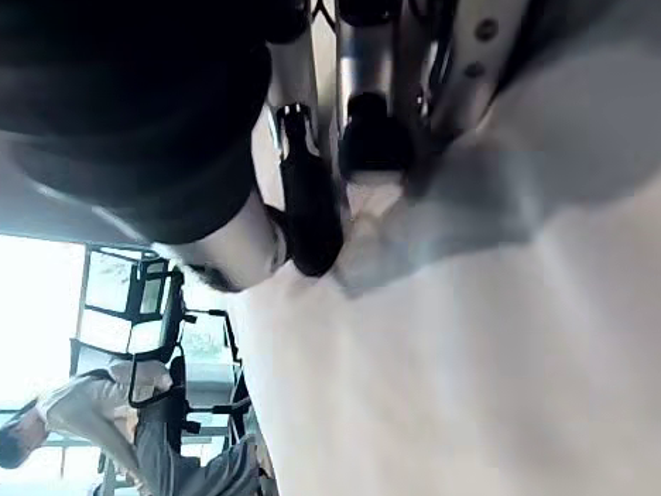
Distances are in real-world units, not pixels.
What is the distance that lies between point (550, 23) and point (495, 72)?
0.014m

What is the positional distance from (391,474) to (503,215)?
0.261 ft

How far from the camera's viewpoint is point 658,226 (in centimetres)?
7.3

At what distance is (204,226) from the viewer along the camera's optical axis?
93mm

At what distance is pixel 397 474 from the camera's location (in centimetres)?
12.5

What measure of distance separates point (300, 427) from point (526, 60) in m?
0.137

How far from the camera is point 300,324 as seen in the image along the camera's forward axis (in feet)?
0.537

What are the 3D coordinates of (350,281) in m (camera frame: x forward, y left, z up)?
(0.140, -0.006, -0.011)

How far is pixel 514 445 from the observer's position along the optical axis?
0.093m

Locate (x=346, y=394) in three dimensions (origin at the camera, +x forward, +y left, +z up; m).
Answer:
(0.141, -0.005, -0.046)

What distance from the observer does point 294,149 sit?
12.6cm

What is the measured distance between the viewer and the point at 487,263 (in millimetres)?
98

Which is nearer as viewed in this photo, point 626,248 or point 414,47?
point 626,248

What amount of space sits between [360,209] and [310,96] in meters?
0.036

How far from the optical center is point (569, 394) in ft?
0.277

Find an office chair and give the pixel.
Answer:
(158, 329)

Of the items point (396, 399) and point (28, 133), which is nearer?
point (28, 133)

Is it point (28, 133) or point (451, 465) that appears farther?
point (451, 465)
